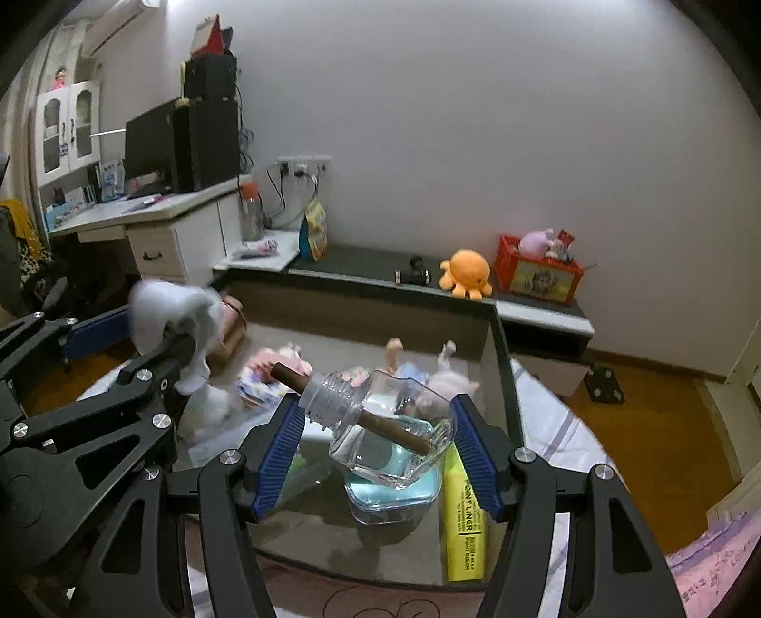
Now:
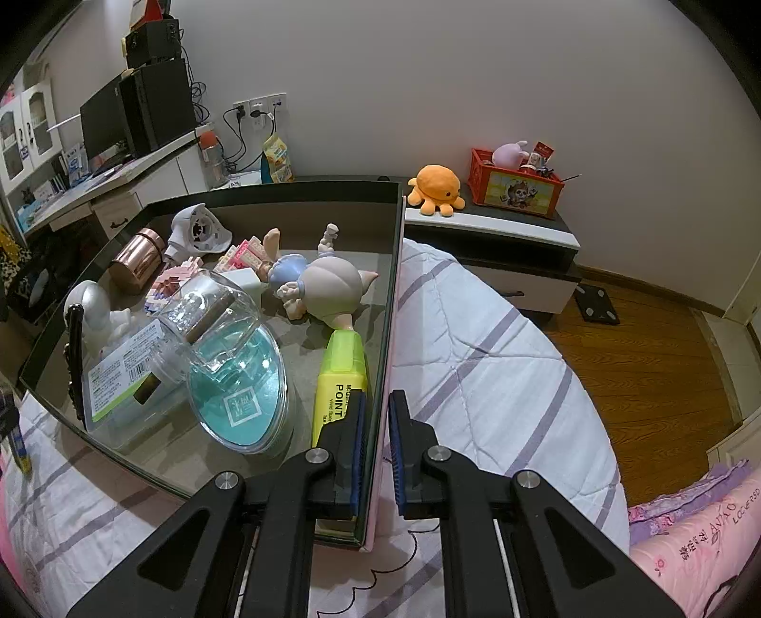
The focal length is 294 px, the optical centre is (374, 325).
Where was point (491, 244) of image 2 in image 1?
[513, 330]
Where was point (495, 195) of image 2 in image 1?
[520, 282]
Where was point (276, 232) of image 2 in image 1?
[397, 344]
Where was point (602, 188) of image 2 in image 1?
[616, 273]
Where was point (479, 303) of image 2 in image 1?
[547, 409]
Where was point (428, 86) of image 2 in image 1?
[466, 170]
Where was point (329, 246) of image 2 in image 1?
[446, 362]
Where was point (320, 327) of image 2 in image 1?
hidden
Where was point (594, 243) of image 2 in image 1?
[605, 325]
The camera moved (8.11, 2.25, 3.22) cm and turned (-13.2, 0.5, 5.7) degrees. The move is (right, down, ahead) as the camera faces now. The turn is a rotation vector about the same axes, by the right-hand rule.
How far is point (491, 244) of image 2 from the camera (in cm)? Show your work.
Match in image 1: (513, 330)
Lens distortion: too large to triangulate
Depth ≈ 89.7 cm
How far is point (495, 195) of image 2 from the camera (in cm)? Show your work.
Match in image 1: (520, 282)
Lens distortion: too large to triangulate
Depth ≈ 88.3 cm
